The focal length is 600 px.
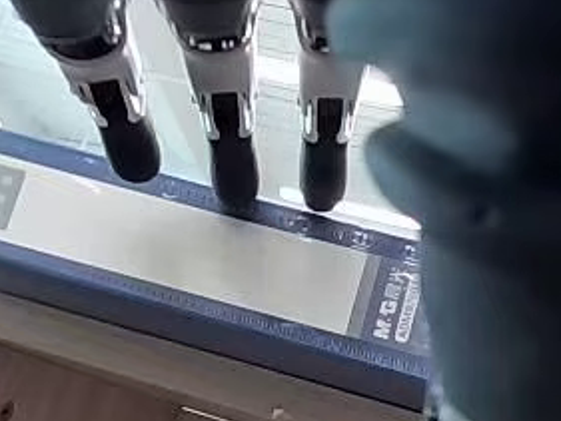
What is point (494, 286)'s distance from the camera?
0.182ft

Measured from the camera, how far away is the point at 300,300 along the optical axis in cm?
17.6

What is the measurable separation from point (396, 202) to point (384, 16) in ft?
0.056

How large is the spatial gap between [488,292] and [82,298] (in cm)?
17.6

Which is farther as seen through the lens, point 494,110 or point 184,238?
point 184,238

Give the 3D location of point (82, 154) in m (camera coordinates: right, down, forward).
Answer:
(-0.063, -0.017, 0.202)

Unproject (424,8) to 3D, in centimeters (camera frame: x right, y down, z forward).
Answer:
(1.2, -1.6, 5.3)

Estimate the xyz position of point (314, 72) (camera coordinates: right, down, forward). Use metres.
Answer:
(0.009, -0.034, 0.158)

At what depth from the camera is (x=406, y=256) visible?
176 millimetres

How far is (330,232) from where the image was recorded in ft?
0.597

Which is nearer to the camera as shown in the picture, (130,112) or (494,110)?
(494,110)

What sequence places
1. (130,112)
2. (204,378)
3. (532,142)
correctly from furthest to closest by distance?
1. (204,378)
2. (130,112)
3. (532,142)

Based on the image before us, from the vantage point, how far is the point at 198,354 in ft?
0.762

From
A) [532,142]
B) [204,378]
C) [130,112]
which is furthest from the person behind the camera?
[204,378]

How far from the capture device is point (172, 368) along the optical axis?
232mm

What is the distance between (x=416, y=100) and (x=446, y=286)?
0.018 meters

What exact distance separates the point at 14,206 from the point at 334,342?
111 mm

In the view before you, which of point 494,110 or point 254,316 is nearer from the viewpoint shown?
point 494,110

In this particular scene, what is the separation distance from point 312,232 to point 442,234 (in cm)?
12.6

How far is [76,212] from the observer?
0.195 metres

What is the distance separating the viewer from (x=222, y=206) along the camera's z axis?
0.189 meters

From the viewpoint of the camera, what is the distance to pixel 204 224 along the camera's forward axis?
18.8cm

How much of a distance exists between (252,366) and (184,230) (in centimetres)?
7.0
